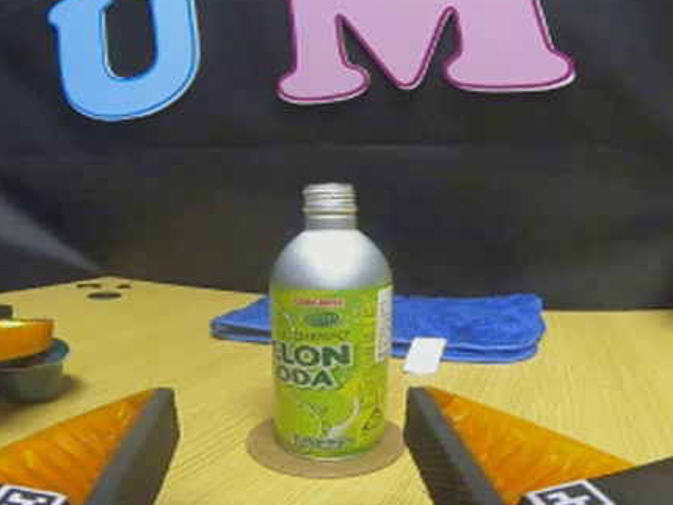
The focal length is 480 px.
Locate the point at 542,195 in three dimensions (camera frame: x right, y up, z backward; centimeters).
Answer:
(25.4, 7.7, -53.8)

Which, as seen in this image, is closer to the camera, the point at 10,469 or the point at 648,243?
the point at 10,469

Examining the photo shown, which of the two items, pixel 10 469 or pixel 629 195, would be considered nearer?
pixel 10 469

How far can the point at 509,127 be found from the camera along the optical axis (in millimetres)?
527

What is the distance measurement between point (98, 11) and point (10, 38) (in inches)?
7.12

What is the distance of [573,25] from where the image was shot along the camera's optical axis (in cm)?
46.9

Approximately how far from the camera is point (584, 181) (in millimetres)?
521

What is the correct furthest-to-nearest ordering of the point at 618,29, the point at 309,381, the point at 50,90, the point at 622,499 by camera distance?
the point at 50,90 > the point at 618,29 > the point at 309,381 > the point at 622,499

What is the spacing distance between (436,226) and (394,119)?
15.8cm

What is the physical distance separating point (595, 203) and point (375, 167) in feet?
0.951

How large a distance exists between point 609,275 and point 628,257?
1.48 inches

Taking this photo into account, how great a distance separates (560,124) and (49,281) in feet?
2.813

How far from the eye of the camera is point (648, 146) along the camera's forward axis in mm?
487

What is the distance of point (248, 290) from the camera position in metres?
0.697

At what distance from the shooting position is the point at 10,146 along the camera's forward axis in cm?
64.4

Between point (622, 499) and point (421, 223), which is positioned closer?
point (622, 499)

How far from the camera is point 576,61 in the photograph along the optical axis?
483mm

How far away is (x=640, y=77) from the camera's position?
0.464 meters

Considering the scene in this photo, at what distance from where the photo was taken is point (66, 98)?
2.149 feet

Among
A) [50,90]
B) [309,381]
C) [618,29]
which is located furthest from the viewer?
[50,90]

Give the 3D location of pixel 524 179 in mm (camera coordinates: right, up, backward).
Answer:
(232, 98, -539)

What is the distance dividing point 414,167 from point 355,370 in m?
0.381

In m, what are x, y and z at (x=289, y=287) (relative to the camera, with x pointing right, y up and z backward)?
(-0.025, -0.021, -0.251)
